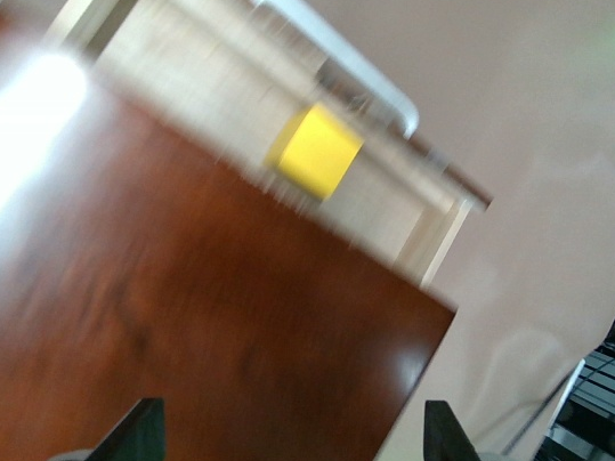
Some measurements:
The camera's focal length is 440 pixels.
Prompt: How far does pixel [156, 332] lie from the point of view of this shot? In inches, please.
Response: It's roughly 10.5 inches from the lens.

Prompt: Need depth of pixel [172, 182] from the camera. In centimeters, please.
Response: Roughly 26.0 centimeters.

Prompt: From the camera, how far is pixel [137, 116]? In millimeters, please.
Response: It's roughly 249 millimeters from the lens.

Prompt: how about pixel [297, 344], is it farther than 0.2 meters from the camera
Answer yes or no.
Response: Yes

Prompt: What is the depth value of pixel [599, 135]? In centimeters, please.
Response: 68.0 centimeters, roughly.

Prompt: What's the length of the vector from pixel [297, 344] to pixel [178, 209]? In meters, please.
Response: Roughly 0.119 meters.

